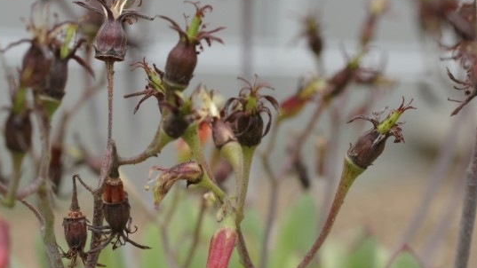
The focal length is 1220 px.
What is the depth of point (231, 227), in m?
0.280
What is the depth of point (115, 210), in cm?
28.3
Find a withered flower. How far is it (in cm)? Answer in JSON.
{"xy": [187, 47], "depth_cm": 28.4}
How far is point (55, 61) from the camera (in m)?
0.318
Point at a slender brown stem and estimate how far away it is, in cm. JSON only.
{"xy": [328, 224], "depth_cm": 29.0}
